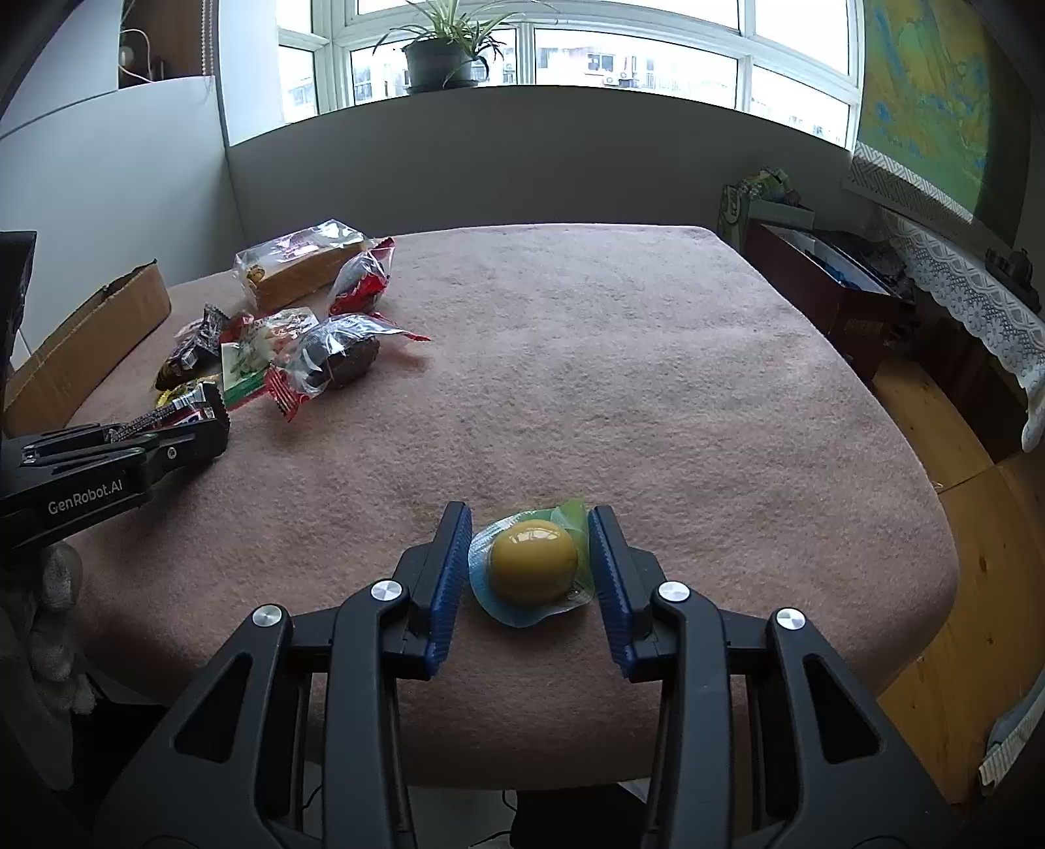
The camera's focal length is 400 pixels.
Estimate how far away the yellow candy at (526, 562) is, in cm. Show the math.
True size: about 2.5 cm
Edge pixels: (489, 557), (576, 569)
Apparent size = sqrt((576 - 489)^2 + (569 - 557)^2) = 88 px
Depth = focal length * true size / apparent size = 400 * 2.5 / 88 = 11.4 cm
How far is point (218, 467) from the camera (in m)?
0.15
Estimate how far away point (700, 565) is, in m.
0.12
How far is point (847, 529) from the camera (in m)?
0.12
